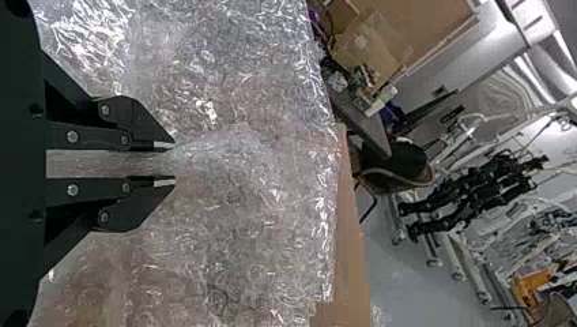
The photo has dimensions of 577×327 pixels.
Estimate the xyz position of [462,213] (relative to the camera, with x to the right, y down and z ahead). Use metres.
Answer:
(1.656, 0.497, 2.870)

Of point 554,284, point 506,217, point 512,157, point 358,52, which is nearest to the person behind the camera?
point 358,52

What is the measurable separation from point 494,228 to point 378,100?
3850 mm

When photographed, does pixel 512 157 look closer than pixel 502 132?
Yes

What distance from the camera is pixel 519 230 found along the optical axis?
4.053 metres

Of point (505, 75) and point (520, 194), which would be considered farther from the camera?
point (505, 75)

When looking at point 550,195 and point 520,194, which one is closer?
point 520,194

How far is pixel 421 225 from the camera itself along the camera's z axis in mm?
2988

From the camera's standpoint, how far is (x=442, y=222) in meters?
2.893

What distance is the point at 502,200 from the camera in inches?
108.53

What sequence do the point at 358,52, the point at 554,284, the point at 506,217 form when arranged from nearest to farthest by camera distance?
the point at 358,52 < the point at 506,217 < the point at 554,284

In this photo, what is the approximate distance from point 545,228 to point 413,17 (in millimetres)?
2650

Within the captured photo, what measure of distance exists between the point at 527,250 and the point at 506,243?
254 millimetres

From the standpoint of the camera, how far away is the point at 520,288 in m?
4.666

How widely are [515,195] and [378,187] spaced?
67.28 inches

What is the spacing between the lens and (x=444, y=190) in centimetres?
282.1

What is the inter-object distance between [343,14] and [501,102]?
3.209 meters

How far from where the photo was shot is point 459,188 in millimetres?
2770

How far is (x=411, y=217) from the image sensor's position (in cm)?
325.7

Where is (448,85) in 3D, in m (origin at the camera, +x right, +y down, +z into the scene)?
(2.594, -1.286, 4.891)

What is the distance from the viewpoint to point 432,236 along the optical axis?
336.4 cm

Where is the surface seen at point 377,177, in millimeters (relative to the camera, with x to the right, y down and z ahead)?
(527, 96, 1834)

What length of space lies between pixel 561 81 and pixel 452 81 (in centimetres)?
154.1
